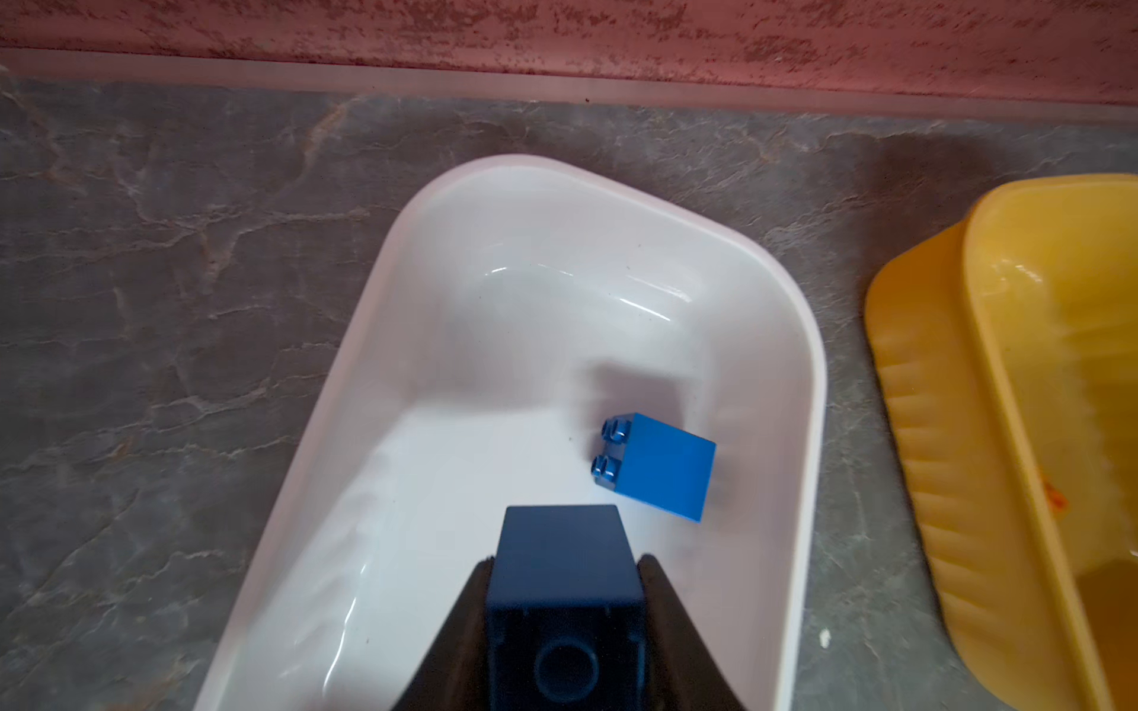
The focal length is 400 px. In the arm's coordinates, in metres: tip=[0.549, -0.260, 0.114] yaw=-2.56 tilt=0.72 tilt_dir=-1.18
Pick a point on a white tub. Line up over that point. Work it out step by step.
White tub: at (559, 304)
Going straight down, the gripper lands at: (561, 584)
Offset right in the image ≈ 0.013 m
Offset up in the image ≈ 0.097 m
Image right, in the arm's axes = (cos(yaw), sin(yaw)) = (cos(-2.56), sin(-2.56)) = (-0.836, -0.549)
Image up, in the arm's axes = (-sin(yaw), cos(yaw)) = (0.549, -0.836)
Move = offset right × image right + offset up × image up = 0.013 × (-0.836, -0.549) + 0.097 × (0.549, -0.836) = (0.042, -0.088) m
Goal = tip + move = (0.549, -0.260) + (0.042, -0.088) = (0.591, -0.348) m
Distance to move = √(0.042² + (-0.088)²) = 0.098 m
Lined up already (within 0.02 m)? 0.098 ≥ 0.02, so no
